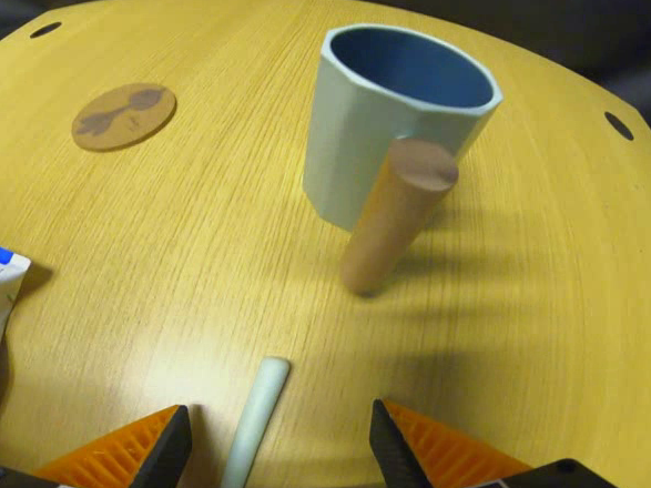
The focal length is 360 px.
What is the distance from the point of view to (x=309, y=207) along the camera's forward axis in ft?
0.651

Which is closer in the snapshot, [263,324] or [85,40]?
[263,324]

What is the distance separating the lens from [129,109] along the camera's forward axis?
221 millimetres

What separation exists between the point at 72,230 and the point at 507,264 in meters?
0.262

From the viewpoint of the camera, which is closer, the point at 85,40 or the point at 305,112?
the point at 305,112

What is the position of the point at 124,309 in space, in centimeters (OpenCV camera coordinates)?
(-9.9, 3.7, 15.4)

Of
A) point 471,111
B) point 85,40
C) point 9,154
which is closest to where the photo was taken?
point 471,111

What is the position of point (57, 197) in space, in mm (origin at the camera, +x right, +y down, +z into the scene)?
(-170, -37, 179)

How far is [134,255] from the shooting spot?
0.169 metres

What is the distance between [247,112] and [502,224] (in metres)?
0.194

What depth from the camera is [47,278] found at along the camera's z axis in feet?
0.502

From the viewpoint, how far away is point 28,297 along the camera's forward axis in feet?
0.476

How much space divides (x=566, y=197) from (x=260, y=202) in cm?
23.9

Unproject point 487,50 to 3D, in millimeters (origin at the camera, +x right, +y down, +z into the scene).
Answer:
(221, -289, 368)

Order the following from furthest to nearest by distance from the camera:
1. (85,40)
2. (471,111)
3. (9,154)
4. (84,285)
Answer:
(85,40)
(9,154)
(84,285)
(471,111)

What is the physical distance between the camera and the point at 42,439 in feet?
0.358

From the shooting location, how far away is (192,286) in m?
0.166

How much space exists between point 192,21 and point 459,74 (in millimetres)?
338

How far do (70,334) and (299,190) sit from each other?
157 mm

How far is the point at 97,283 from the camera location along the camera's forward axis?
0.518 ft

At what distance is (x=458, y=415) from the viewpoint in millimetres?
150

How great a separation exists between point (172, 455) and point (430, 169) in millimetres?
140

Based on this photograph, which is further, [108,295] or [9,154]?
[9,154]
